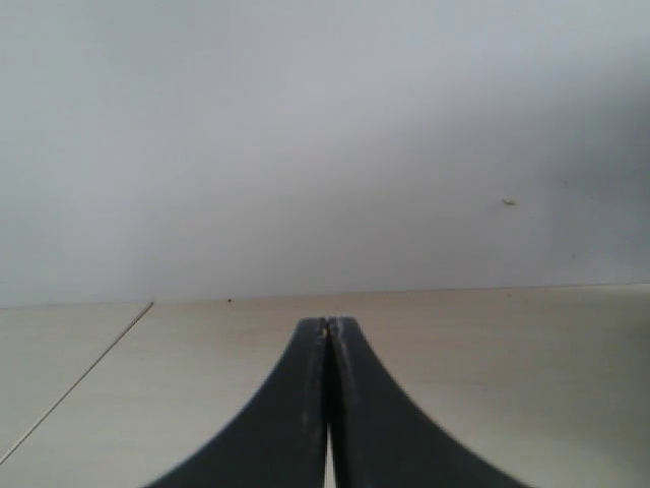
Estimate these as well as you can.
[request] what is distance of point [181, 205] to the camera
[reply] The z-distance from the camera to point [181, 205] is 704 mm.
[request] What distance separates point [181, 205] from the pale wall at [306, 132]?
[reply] The pale wall at [306, 132] lies at a distance from point [181, 205] of about 209 mm.
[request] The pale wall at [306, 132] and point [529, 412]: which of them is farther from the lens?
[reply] Between point [529, 412] and the pale wall at [306, 132], the one that lies farther from the camera is the pale wall at [306, 132].
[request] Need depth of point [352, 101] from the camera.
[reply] The camera is separated from point [352, 101] by 625 mm.
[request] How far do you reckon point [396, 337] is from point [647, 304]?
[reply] Point [396, 337] and point [647, 304] are 310 mm apart.
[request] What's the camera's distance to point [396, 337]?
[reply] The depth at point [396, 337] is 602 mm.
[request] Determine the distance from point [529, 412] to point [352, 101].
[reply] The actual distance between point [529, 412] and point [352, 101] is close to 393 mm.
